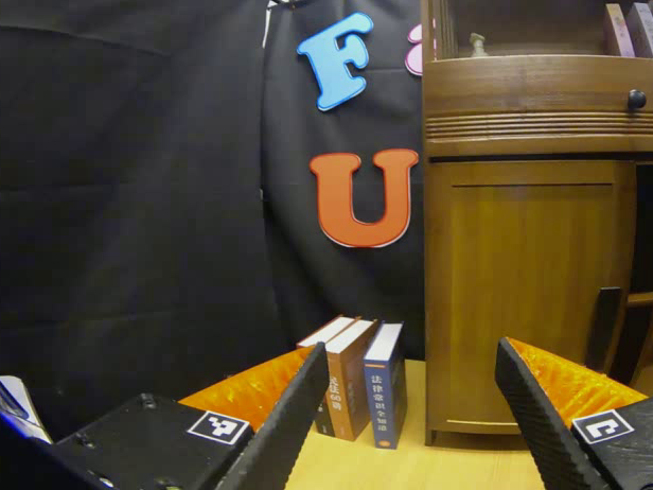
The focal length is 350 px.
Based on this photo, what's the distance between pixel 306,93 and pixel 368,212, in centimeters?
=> 44.5cm
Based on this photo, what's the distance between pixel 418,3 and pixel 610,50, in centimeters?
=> 61.7cm
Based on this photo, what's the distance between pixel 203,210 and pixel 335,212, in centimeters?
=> 35.5cm
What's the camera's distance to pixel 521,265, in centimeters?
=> 36.4cm
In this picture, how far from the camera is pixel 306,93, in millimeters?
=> 917mm
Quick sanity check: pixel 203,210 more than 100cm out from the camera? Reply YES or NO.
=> NO
